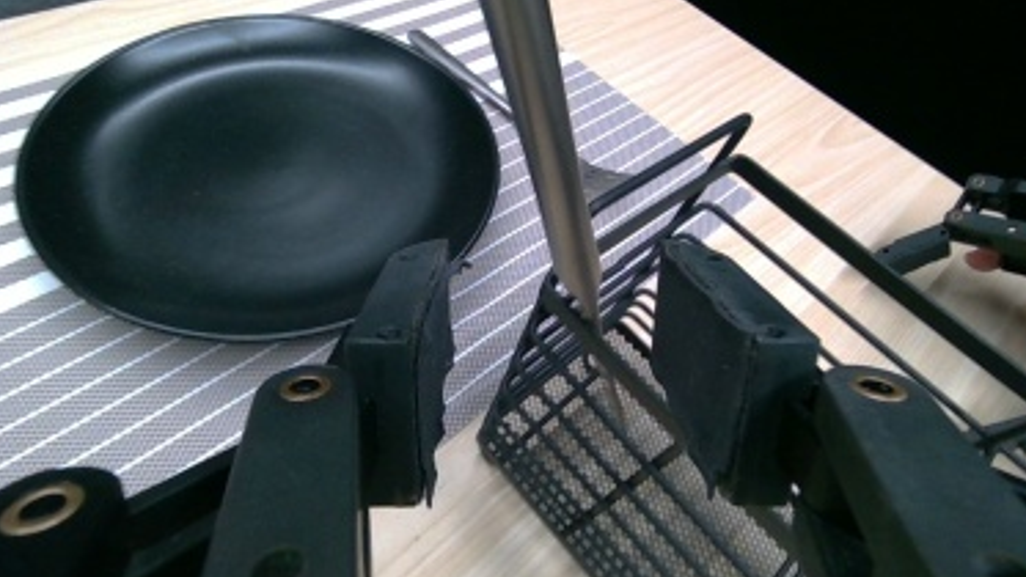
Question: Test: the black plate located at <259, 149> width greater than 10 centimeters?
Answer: yes

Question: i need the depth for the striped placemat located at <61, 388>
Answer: about 22.5 centimeters

